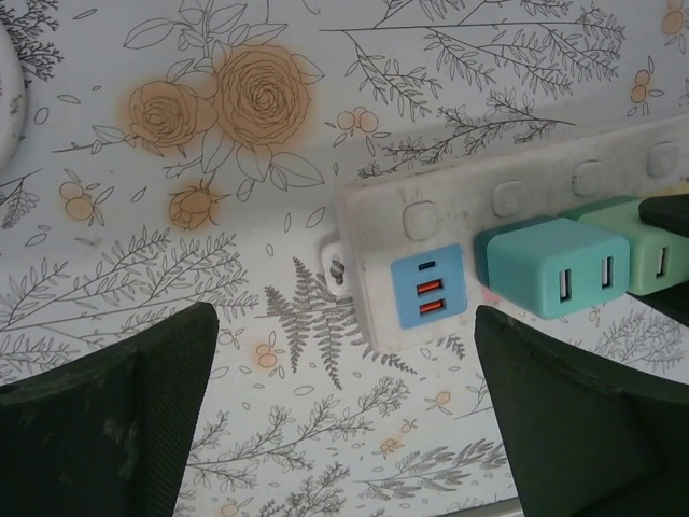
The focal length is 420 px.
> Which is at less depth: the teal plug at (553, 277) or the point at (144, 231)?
The teal plug at (553, 277).
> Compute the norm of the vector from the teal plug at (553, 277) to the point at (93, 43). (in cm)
~19.4 cm.
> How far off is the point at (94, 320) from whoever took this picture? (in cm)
~19.0 cm.
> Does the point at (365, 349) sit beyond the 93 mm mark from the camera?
Yep.
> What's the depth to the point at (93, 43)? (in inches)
~6.4 in.
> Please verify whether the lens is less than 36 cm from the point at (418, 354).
Yep.
